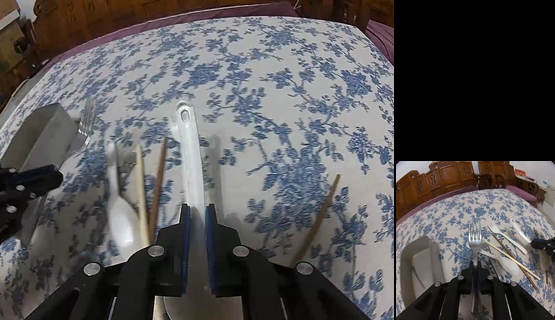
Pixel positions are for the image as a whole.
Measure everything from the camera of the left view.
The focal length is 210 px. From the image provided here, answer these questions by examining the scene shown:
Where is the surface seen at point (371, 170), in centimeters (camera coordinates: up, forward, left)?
(-1.0, 14.6, -17.0)

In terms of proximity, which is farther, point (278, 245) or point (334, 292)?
point (278, 245)

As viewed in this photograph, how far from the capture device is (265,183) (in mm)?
170

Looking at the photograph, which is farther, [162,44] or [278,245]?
[162,44]

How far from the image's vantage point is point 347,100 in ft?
0.655

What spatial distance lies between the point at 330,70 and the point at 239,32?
211mm

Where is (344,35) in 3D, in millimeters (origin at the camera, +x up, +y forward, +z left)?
(274, 302, -322)

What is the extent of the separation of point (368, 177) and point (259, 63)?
22.1 cm

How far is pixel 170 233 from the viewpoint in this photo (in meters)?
0.089

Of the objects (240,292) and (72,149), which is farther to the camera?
(72,149)

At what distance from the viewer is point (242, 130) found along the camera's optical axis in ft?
0.688

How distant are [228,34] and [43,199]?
44.0 centimetres

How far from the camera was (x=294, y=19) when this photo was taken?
0.371 metres

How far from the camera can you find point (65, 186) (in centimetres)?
22.7

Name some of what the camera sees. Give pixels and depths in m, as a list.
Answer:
- large white spoon (189, 136): 0.162 m
- single brown chopstick (319, 216): 0.141 m

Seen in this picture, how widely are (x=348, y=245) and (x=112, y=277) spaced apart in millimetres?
163

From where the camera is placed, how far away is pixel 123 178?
211mm

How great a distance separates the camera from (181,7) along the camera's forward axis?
92.5 cm
